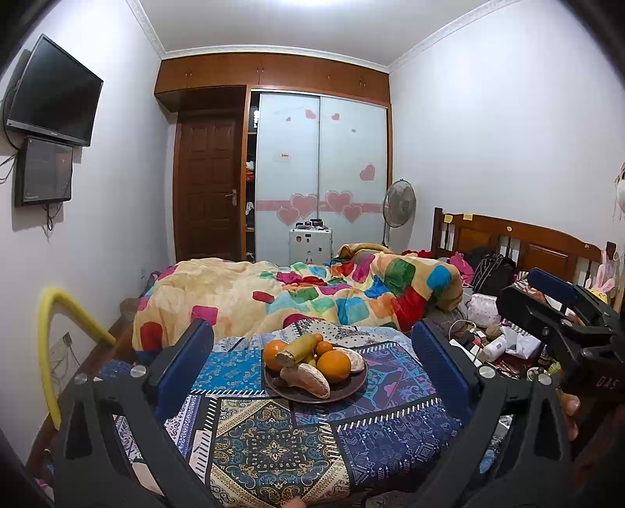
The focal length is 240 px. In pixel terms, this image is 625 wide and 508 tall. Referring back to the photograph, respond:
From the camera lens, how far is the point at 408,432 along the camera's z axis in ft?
0.86

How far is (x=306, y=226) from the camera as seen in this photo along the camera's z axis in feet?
6.86

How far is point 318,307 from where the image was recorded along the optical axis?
822mm

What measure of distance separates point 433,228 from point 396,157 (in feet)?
3.02

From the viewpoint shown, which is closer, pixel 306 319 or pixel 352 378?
pixel 352 378

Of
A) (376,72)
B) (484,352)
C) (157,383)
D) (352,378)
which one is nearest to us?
(157,383)

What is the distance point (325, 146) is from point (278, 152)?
18.43 inches

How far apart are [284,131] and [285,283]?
162.8 cm

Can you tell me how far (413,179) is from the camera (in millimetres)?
2058

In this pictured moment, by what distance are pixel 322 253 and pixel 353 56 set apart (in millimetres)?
2169

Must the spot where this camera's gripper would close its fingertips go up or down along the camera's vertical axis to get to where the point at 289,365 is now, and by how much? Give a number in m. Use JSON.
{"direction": "down", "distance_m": 0.155}

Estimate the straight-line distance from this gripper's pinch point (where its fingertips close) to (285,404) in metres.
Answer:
0.31

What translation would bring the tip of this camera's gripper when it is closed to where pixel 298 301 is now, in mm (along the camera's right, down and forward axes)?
(-54, 147, 738)

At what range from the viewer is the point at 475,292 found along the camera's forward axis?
3.382ft

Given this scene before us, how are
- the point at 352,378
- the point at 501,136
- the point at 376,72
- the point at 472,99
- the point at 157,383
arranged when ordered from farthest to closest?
the point at 376,72 > the point at 472,99 > the point at 501,136 > the point at 352,378 > the point at 157,383

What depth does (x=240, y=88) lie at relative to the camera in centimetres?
188.9

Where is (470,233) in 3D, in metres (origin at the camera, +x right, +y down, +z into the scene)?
(1.089, -0.124, 1.401)

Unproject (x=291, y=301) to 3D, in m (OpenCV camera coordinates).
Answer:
(-0.073, 0.168, 0.798)

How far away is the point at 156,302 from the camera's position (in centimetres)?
71.3

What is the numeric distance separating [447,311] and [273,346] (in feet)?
2.56

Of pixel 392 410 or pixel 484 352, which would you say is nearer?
pixel 392 410

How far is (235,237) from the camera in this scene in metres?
2.63

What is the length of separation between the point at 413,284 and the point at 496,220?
35.27 inches

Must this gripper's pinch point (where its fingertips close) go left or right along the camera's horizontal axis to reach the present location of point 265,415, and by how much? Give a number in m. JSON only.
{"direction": "left", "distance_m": 0.077}

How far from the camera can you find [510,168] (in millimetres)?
1021

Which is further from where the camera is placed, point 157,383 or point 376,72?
point 376,72

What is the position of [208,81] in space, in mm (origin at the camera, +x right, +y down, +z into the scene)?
(-1032, -1665, 1748)
